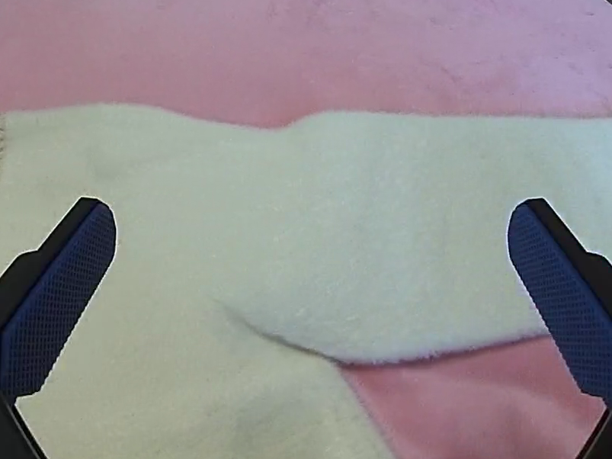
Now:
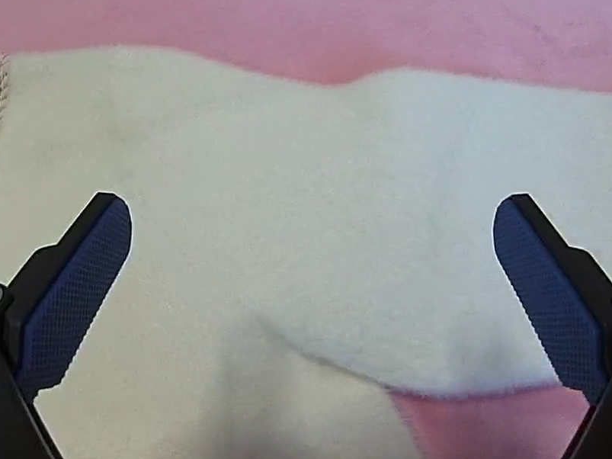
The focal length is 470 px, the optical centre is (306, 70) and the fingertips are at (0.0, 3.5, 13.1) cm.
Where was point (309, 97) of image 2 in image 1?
[260, 138]
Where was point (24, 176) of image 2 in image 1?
[24, 213]
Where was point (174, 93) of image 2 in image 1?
[150, 140]
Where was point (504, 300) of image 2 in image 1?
[425, 283]
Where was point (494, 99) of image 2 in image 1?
[410, 129]
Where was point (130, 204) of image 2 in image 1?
[114, 211]
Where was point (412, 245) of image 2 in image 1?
[345, 245]
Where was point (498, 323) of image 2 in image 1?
[422, 302]
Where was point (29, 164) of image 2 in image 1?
[28, 203]
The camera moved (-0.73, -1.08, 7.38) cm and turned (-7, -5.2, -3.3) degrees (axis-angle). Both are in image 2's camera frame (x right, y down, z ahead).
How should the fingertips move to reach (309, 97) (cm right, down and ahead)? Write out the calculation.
Same point in image 1: (260, 138)
Lens distortion: small
Corrected for the turn = (260, 138) rotated by (7, 5.2, 3.3) degrees = (301, 78)
Disparity in y = 78 − 97 = -19 px
Pixels from centre = 78 − 70 = 8 px
Depth = (focal length × move down − pixels from centre × move ahead) / disparity = (470 × (-1.08) − 8 × 7.38) / (-19) = (-507.6 − 59.04) / (-19) = -566.64 / (-19) = 29.8 cm
Right of the camera = (x − centre x) × depth / focal length = (309 − 306) × 29.8 / 470 = 0.2 cm
Down from the camera = (y − centre y) × depth / focal length = (97 − 70) × 29.8 / 470 = 1.7 cm
From the fingertips = (right, down, depth) − fingertips = (0.2, 1.7, 29.8) − (0.0, 3.5, 13.1) = (0.2, -1.8, 16.7) cm
Between the fingers? no
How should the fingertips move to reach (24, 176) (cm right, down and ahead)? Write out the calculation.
Same point in image 1: (24, 213)
Lens distortion: too large to triangulate
Depth ≈ 27.6 cm
Right of the camera ≈ -19.5 cm
Down from the camera ≈ 7.3 cm
From the fingertips = (right, down, depth) − fingertips = (-19.5, 7.3, 27.6) − (0.0, 3.5, 13.1) = (-19.5, 3.8, 14.5) cm
Between the fingers? no
